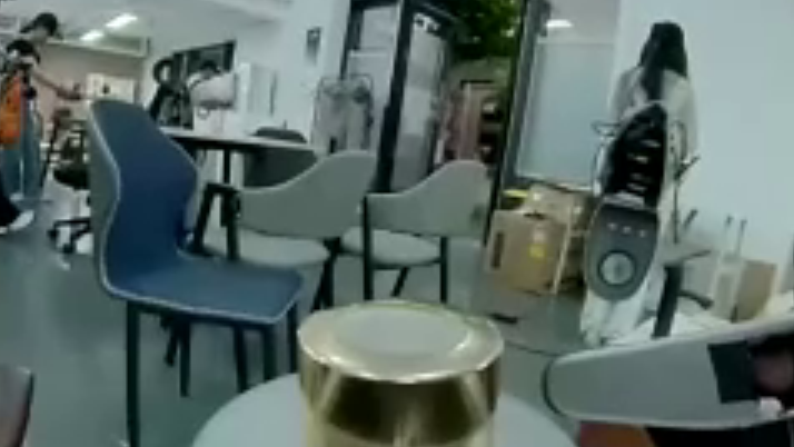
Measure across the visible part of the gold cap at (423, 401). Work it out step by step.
Actual size ≈ 2.4 cm
Edges: (305, 401), (495, 401)
Size in the image = 495 − 305 = 190 px
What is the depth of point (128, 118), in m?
1.080
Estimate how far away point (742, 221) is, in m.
2.696
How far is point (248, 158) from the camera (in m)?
2.057
